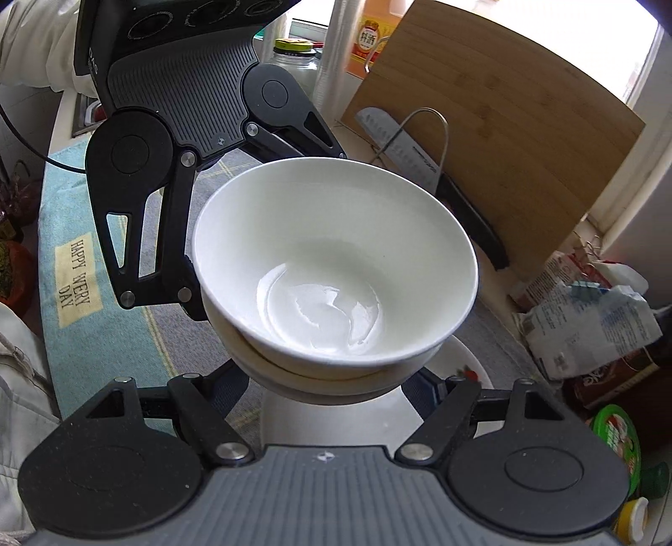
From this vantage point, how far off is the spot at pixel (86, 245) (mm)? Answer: Close to 284 mm.
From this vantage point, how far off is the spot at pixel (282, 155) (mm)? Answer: Close to 159 mm.
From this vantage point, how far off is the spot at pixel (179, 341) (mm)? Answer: Close to 246 mm.
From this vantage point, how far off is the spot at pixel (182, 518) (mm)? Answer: Close to 35 mm.
